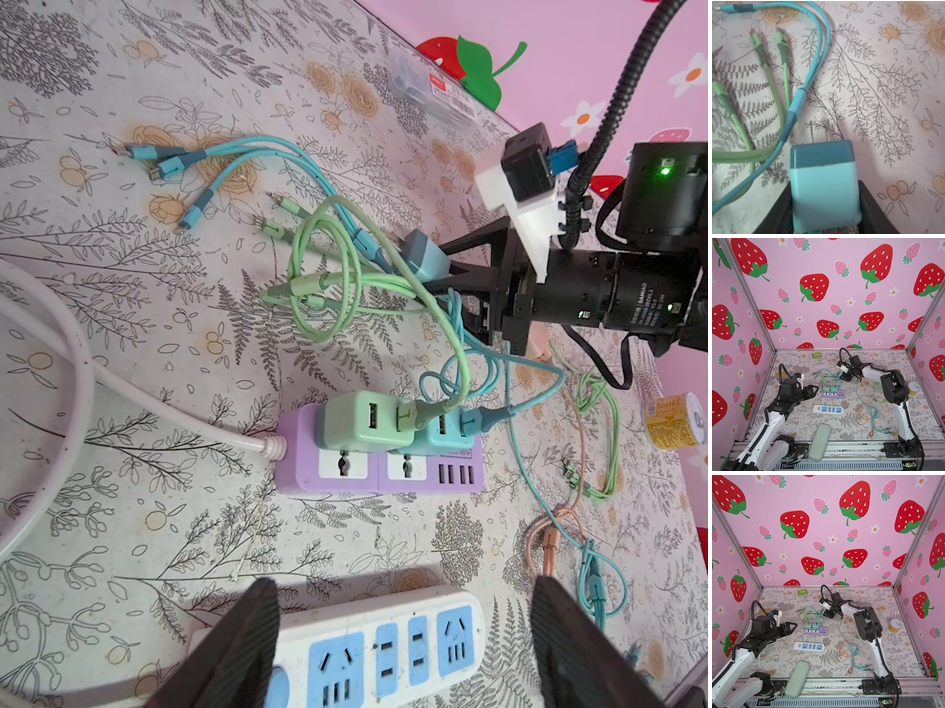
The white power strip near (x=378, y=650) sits 172 mm from the gripper's fingertips.
